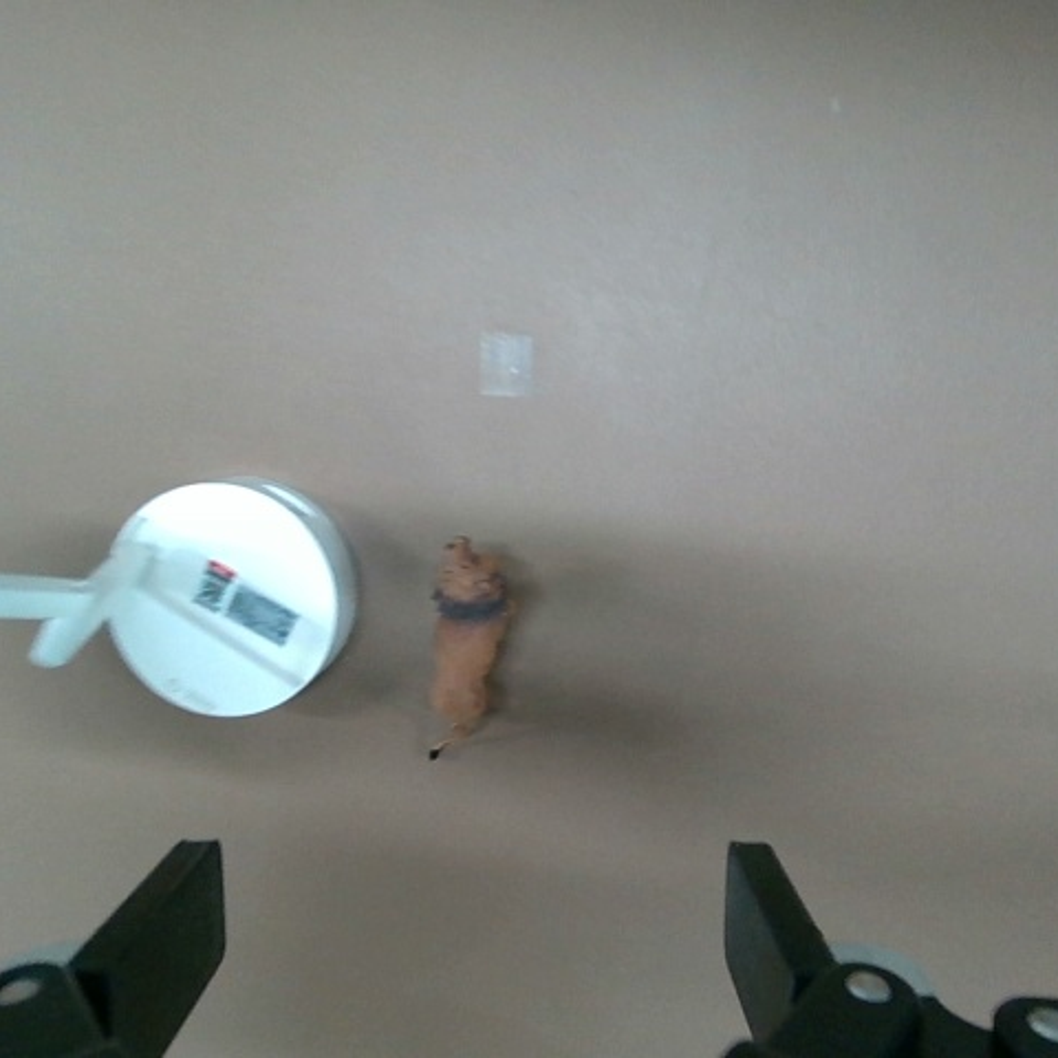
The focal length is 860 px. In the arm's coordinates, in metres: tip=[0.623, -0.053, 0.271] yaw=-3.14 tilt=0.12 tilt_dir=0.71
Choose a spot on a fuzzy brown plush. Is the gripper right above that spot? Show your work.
Fuzzy brown plush: at (472, 605)
Where the gripper would land: (561, 571)
Error right in the image ≈ -0.034 m
Error up in the image ≈ 0.000 m
Image right, in the arm's axes = (cos(yaw), sin(yaw)) = (cos(-3.14), sin(-3.14)) = (-1.000, -0.002)
Image up, in the arm's axes = (-sin(yaw), cos(yaw)) = (0.002, -1.000)
Move = error right × image right + error up × image up = -0.034 × (-1.000, -0.002) + 0.000 × (0.002, -1.000) = (0.034, 0.000) m
Target = tip + move = (0.623, -0.053) + (0.034, 0.000) = (0.657, -0.053) m
Distance to move = √(0.034² + 0.000²) = 0.034 m
Lined up (within 0.02 m)? 0.034 ≥ 0.02, so no
